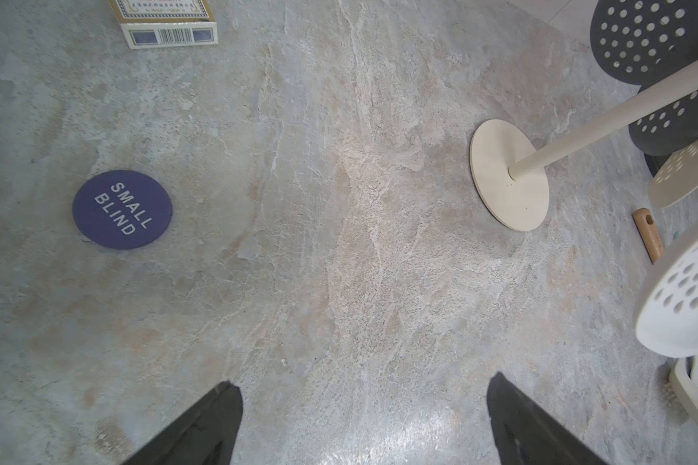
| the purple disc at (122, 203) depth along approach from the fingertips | 9.3 cm |
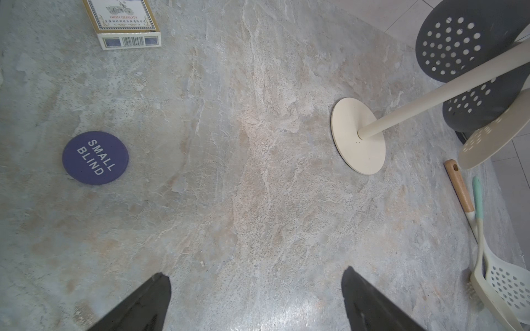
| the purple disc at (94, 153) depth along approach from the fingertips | 9.6 cm |
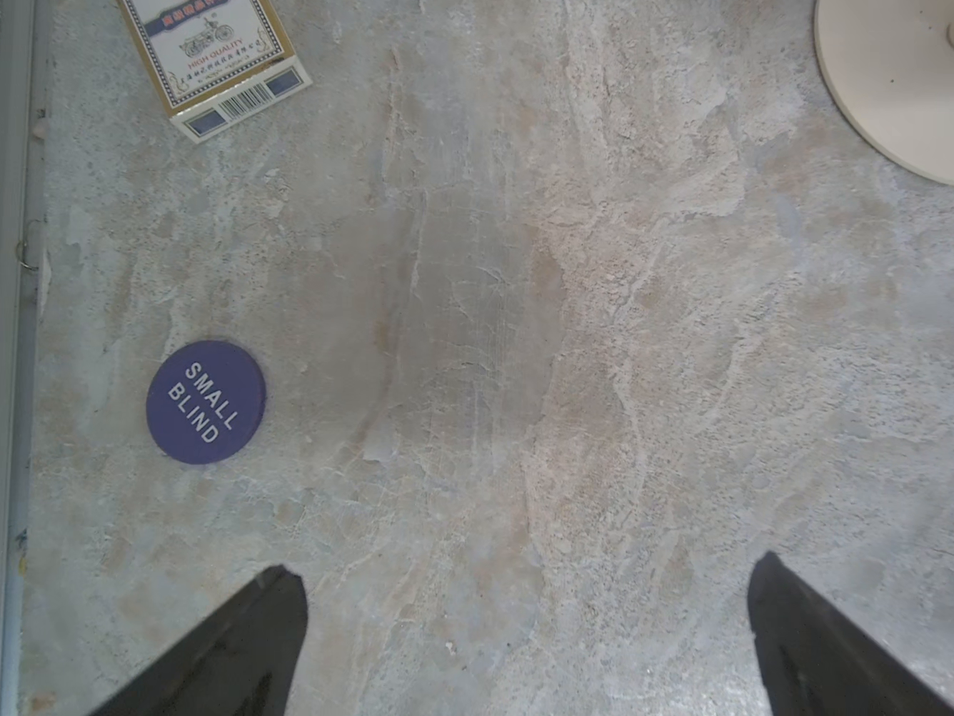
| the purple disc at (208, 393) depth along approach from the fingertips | 9.9 cm |
